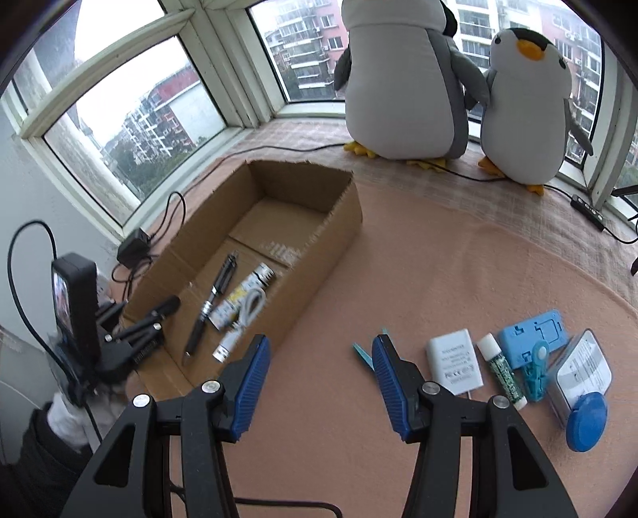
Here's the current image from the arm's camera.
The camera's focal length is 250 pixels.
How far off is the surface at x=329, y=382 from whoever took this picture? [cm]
Looks like 18.9cm.
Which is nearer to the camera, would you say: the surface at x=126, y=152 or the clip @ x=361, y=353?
the clip @ x=361, y=353
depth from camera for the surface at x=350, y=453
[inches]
6.1in or so.
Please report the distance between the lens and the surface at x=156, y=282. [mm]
Roughly 247mm.
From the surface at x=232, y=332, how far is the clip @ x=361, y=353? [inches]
About 4.6in, straight-line.
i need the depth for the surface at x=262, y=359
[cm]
10.0cm, roughly.
